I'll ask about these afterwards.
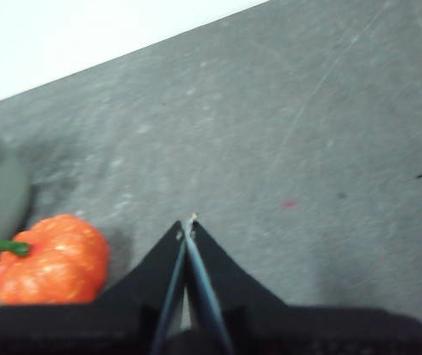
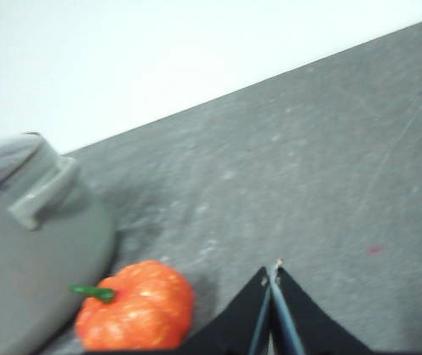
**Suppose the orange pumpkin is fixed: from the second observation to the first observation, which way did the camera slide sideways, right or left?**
right

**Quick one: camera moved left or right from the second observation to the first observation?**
right

